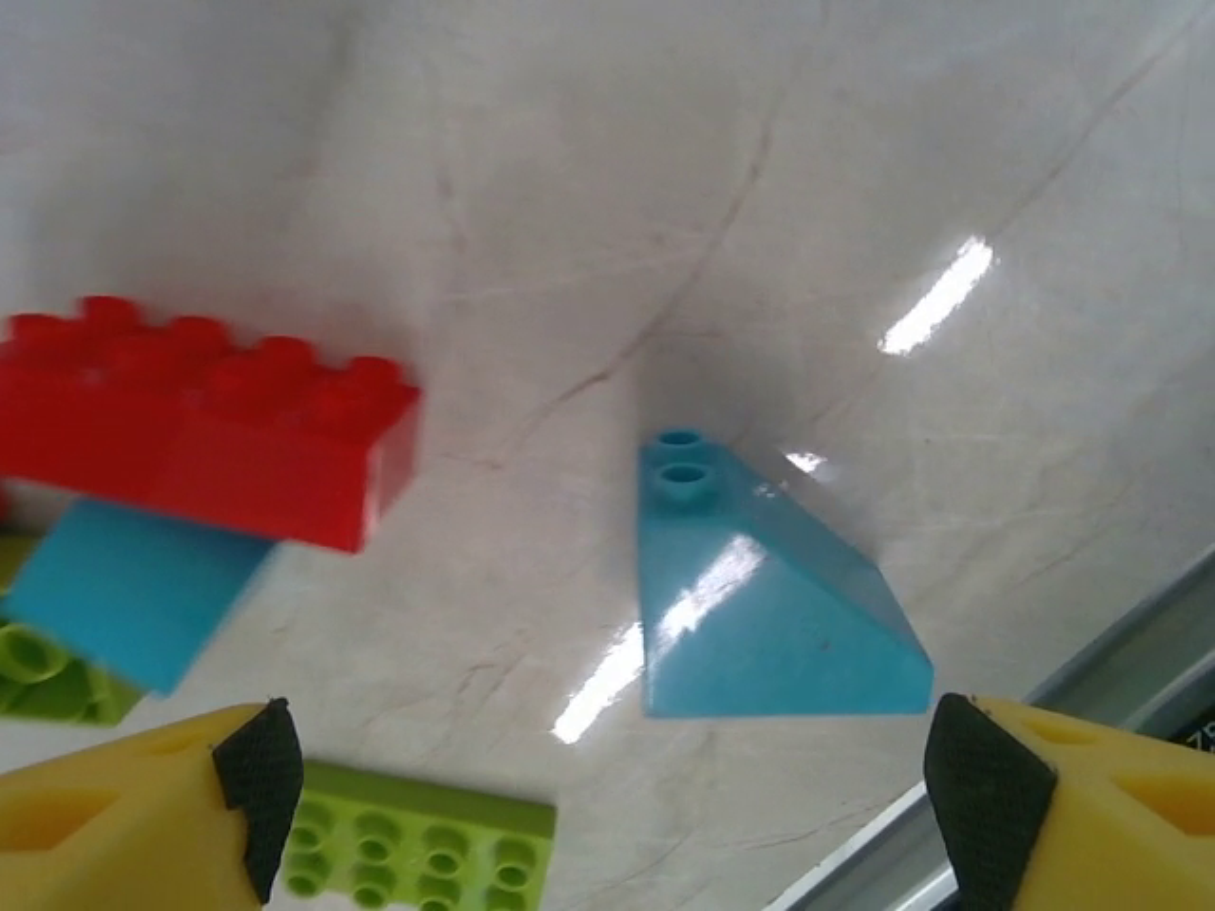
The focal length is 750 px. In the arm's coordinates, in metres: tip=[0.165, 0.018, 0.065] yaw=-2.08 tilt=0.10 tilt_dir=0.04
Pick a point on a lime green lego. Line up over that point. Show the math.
Lime green lego: pixel (382, 839)
Spot straight below the gripper: (624, 526)
Error right in the image ≈ -0.054 m
Error up in the image ≈ -0.075 m
Image right, in the arm's axes = (cos(yaw), sin(yaw)) = (cos(-2.08), sin(-2.08)) = (-0.487, -0.873)
Image up, in the arm's axes = (-sin(yaw), cos(yaw)) = (0.873, -0.487)
Move = error right * image right + error up * image up = -0.054 * (-0.487, -0.873) + (-0.075) * (0.873, -0.487) = (-0.039, 0.084) m
New position = tip + move = (0.165, 0.018) + (-0.039, 0.084) = (0.126, 0.102) m
Length of the move = sqrt((-0.039)^2 + 0.084^2) = 0.093 m
Already lined up (within 0.02 m)? 0.093 >= 0.02, so no
